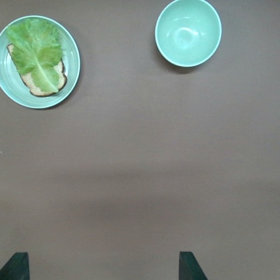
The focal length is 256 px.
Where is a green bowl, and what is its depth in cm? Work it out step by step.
Position in the image: (187, 32)
Opposite edges: (155, 34), (221, 34)
Apparent size = 221 - 155 = 66 px
Actual size ≈ 13.6 cm
Distance = focal length · actual size / apparent size = 256 · 13.6 / 66 = 52.8 cm
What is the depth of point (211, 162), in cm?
61.6
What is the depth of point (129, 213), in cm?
64.8
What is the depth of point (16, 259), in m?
0.137
